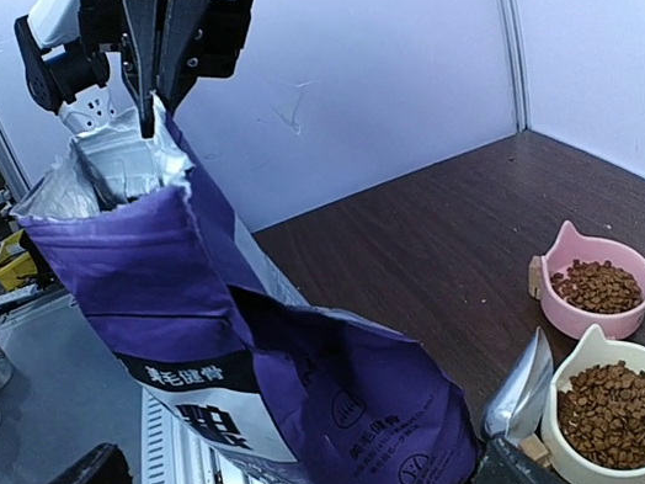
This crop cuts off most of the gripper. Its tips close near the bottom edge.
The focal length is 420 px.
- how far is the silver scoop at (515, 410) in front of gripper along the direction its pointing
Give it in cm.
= 15
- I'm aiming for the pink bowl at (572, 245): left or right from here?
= right
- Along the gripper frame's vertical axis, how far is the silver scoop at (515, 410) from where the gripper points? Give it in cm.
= down 15
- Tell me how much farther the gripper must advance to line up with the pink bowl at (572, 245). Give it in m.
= 0.30
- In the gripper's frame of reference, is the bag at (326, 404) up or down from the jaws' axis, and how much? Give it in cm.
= down 5
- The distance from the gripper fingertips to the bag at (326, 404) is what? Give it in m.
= 0.09
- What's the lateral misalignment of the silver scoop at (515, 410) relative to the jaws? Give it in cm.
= right 17
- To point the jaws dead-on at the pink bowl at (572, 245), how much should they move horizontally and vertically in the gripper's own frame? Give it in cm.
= right 31; down 7
